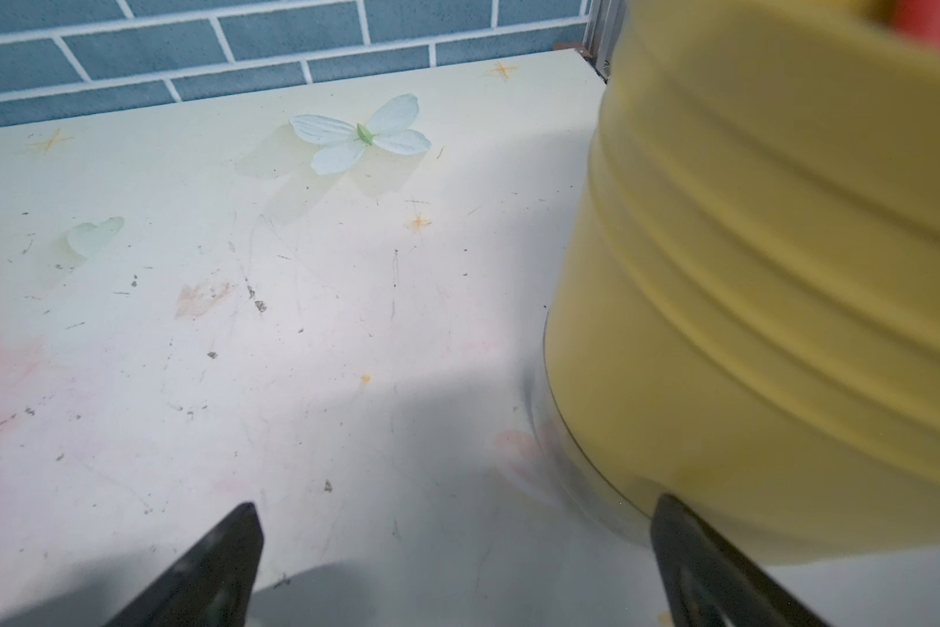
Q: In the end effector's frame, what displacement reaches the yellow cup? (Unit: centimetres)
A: right 3.9 centimetres, up 7.4 centimetres and back 1.4 centimetres
